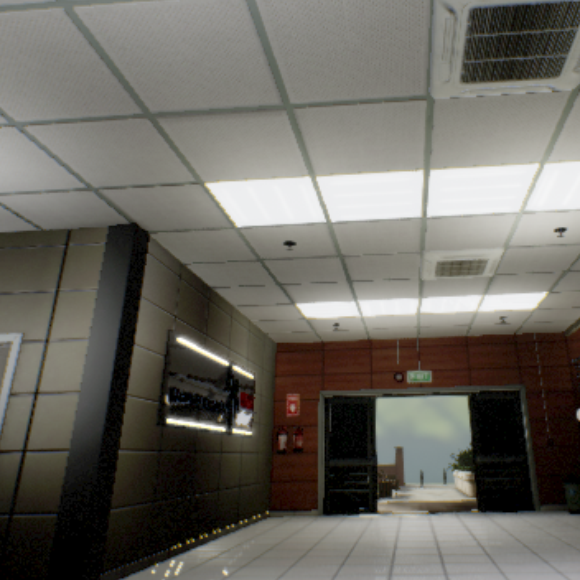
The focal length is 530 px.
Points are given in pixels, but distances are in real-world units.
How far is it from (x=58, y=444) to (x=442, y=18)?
477cm

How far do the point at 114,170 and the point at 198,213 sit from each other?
98cm

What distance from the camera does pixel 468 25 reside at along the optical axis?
2.74 metres

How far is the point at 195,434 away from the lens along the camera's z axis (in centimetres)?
722

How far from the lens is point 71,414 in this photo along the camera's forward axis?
5308 mm

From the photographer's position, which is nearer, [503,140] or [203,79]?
[203,79]

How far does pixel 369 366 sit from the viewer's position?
1097 cm

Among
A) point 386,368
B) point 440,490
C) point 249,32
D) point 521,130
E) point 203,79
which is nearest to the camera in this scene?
point 249,32

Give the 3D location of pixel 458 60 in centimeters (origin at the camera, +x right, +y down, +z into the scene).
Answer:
(104, -142, 301)

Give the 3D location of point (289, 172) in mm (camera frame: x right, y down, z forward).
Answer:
(17, -1038, 4549)

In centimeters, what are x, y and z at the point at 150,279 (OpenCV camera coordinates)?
(-147, -15, 609)

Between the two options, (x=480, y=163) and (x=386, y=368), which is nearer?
(x=480, y=163)

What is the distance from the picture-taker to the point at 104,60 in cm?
337

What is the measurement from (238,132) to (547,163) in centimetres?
260

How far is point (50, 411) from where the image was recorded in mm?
5362

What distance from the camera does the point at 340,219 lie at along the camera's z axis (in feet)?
17.9

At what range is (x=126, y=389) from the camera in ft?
18.1

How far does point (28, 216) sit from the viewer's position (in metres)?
5.68

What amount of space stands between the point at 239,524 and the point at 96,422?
4492 mm

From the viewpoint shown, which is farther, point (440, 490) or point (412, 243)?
point (440, 490)

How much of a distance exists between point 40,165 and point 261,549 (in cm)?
493

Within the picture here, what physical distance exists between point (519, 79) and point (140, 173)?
318cm

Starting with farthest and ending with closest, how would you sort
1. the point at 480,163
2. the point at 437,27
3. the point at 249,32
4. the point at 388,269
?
the point at 388,269 → the point at 480,163 → the point at 249,32 → the point at 437,27
